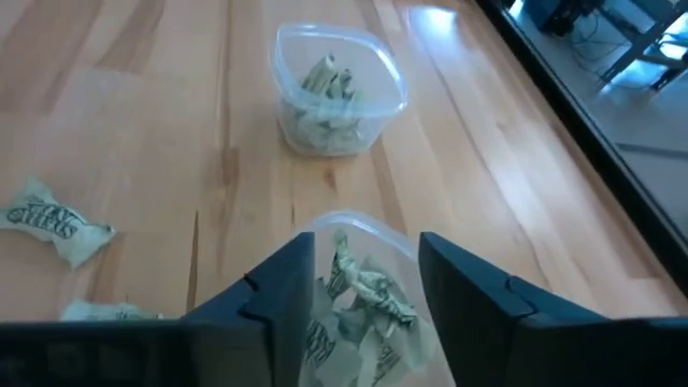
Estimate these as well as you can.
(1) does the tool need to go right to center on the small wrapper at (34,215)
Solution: no
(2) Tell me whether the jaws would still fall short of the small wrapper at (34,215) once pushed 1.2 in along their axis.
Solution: yes
